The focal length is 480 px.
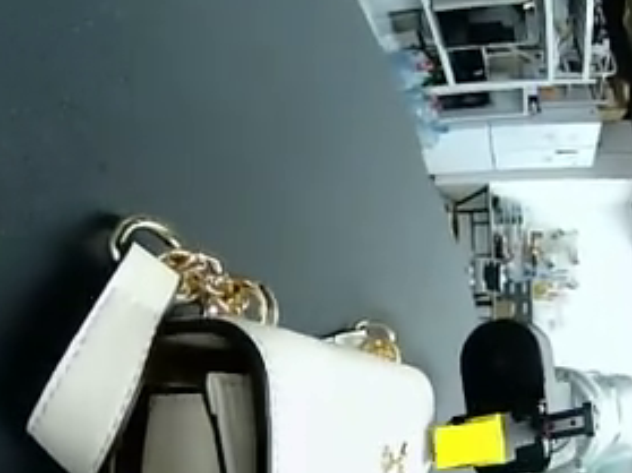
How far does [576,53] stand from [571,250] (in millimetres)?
2730

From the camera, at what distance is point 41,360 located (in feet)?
0.295

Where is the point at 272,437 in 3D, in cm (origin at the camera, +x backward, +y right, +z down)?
(-9.6, -0.9, 4.3)

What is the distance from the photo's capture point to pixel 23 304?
0.088 meters

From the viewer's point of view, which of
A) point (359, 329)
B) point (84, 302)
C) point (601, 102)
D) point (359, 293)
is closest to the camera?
point (84, 302)

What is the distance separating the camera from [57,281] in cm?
9.8

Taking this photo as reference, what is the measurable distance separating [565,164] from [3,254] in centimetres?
554.0

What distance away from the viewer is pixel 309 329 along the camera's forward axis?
0.227 m

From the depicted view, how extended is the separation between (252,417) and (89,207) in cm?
6.5

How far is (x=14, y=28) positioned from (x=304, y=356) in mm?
108

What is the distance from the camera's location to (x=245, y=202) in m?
0.182

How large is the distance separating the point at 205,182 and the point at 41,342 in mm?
82

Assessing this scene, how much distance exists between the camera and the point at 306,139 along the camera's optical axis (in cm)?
24.6

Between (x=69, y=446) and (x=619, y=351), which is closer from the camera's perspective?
(x=69, y=446)

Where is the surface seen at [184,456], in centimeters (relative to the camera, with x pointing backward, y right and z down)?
(-9.5, -2.9, 4.8)

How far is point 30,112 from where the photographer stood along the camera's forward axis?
0.094 meters

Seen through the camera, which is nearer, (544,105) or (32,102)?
(32,102)

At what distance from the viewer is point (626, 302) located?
4.913m

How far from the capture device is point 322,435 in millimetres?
114

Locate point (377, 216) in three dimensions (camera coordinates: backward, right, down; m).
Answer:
(-0.360, 0.046, -0.016)

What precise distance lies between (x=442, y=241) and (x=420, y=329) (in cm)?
23.0

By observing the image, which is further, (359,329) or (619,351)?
(619,351)

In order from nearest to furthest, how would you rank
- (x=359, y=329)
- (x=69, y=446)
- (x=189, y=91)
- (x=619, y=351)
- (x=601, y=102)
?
(x=69, y=446), (x=189, y=91), (x=359, y=329), (x=601, y=102), (x=619, y=351)
